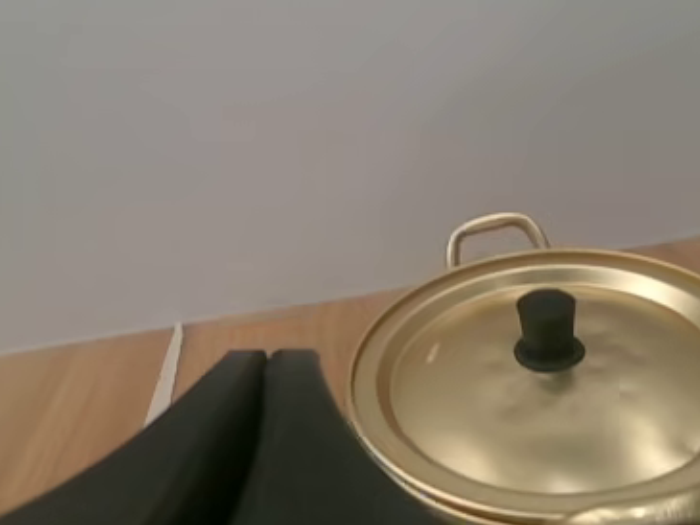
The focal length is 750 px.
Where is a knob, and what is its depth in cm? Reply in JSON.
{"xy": [549, 347], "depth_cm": 29.5}
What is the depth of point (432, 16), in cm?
44.9
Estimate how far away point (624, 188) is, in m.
0.500
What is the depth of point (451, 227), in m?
0.509
